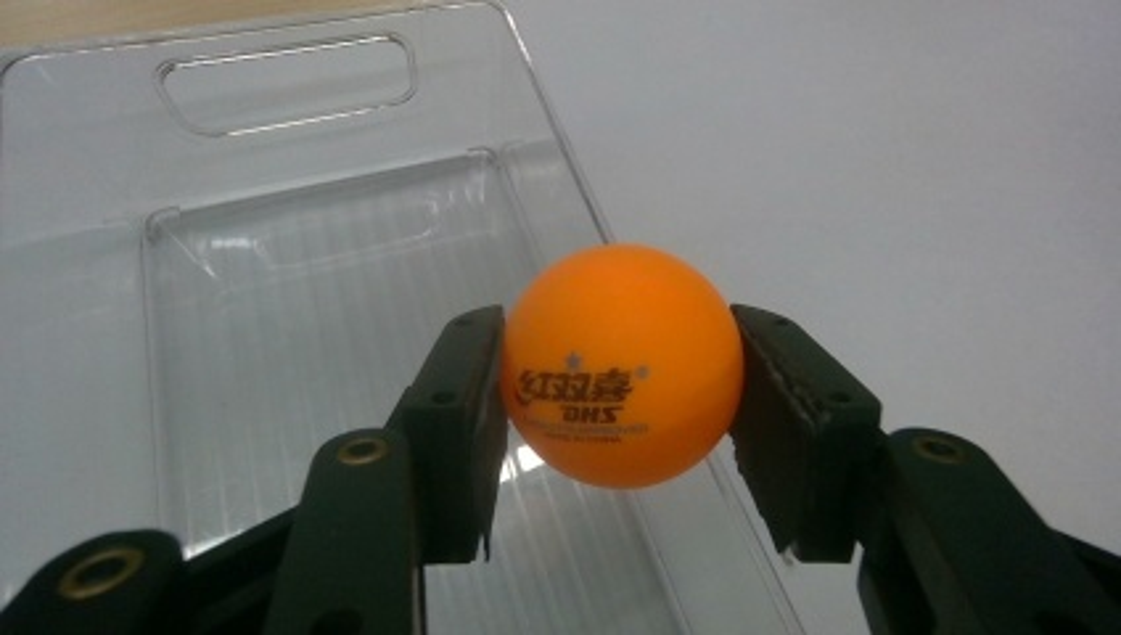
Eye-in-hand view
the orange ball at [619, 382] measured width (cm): 3.2
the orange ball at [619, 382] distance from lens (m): 0.070
